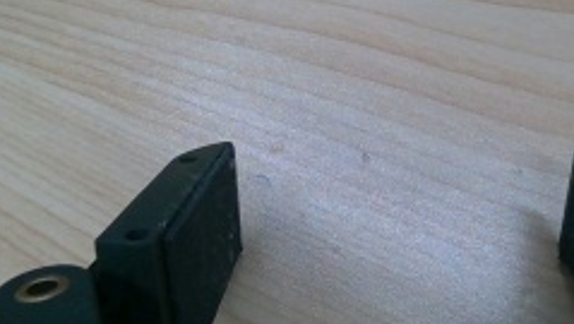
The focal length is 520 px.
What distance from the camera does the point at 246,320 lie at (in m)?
0.101

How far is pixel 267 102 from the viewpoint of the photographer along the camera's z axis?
124mm

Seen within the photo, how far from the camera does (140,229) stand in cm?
6.3

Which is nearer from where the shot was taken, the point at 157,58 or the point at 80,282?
the point at 80,282

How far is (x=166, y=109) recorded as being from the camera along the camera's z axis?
0.414ft

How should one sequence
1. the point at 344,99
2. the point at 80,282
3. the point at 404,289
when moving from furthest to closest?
the point at 344,99, the point at 404,289, the point at 80,282

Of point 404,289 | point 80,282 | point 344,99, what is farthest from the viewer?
point 344,99

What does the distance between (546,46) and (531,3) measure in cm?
1.5

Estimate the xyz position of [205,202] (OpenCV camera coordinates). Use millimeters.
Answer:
(-11, 6, 75)

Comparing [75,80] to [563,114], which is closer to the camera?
[563,114]

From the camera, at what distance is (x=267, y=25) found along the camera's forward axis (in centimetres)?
13.5

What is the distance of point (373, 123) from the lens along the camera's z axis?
0.386 ft

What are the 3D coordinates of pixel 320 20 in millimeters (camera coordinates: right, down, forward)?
(9, -36, 134)

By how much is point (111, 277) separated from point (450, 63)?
9.3cm

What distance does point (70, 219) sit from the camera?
4.55 inches

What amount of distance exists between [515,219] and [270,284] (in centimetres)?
5.2

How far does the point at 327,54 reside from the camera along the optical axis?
12.8cm

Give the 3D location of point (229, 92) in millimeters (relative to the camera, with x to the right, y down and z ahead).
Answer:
(-13, -16, 126)

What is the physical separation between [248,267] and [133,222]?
4.5 cm

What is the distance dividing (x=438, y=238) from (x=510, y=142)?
1.12 inches

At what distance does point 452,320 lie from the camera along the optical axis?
0.313ft
